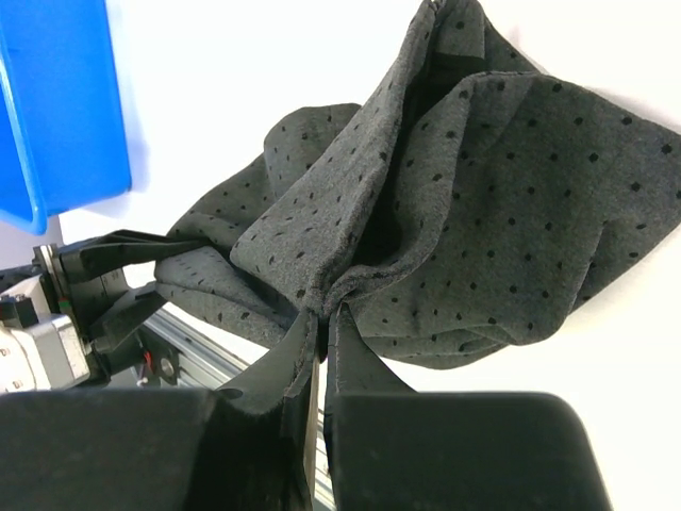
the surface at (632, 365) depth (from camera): 0.254 m
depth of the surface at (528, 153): 0.233 m
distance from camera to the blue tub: 0.466 m
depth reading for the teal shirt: can't see any teal shirt
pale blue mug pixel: no pale blue mug in this image
